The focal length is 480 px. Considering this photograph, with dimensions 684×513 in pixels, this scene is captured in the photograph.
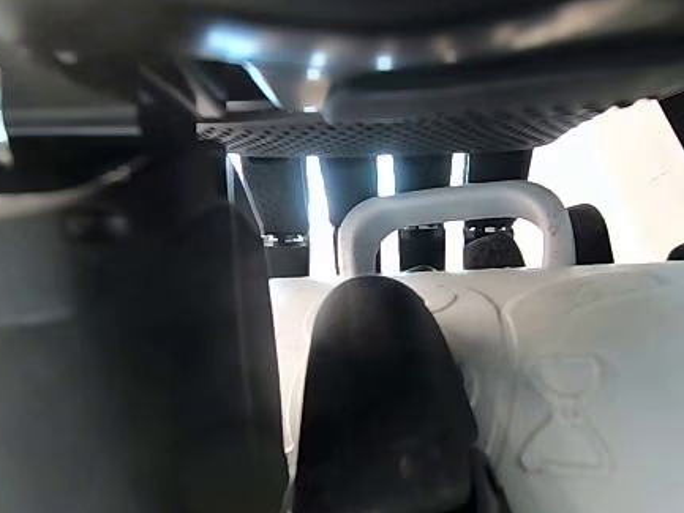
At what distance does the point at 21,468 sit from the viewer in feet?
0.158

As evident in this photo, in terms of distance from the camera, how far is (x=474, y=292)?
0.285 ft

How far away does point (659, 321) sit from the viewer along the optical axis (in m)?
0.074

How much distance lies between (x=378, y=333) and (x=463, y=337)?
0.017m

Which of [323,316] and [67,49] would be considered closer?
[67,49]

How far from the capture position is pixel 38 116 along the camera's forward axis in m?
0.052

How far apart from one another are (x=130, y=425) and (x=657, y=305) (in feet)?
0.263

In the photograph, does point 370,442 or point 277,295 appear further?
point 277,295

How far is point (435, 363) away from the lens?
2.73 inches

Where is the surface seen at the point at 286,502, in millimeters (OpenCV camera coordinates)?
(-7, 32, 62)

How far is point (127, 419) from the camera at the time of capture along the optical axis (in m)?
0.050

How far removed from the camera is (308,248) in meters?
0.127

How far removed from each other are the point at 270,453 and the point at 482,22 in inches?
2.21

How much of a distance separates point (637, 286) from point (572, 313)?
0.54 inches

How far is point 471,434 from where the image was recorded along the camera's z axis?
0.204ft

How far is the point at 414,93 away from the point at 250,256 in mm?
28

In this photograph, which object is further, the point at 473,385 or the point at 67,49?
the point at 473,385

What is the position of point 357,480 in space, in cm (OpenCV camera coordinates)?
(0.2, 2.9, 5.9)

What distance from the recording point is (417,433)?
62 mm

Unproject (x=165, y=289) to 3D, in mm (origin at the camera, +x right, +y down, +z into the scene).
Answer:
(-18, 4, 51)
